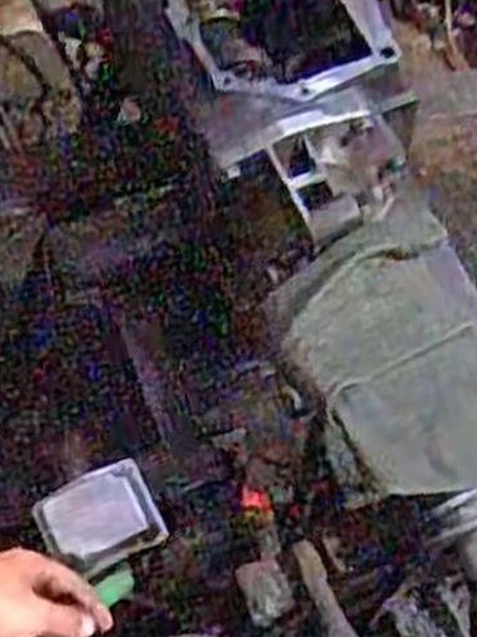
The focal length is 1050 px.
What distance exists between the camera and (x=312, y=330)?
676mm

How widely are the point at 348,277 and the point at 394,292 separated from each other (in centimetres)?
3.2

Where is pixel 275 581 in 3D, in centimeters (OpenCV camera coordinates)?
(2.5, 18.2, 71.6)

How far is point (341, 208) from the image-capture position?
28.76 inches

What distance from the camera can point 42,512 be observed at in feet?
2.538

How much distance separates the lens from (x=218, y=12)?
2.757ft

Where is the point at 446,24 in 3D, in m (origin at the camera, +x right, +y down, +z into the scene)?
(0.349, -0.494, 1.807)

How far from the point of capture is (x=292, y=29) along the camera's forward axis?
0.832 m

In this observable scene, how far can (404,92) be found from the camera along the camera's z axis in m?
0.798

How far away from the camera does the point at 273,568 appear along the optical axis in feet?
2.374

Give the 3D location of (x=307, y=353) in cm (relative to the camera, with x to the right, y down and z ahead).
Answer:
(4.4, 2.3, 67.0)

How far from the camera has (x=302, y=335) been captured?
670 mm

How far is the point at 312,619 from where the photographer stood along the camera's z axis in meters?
0.701
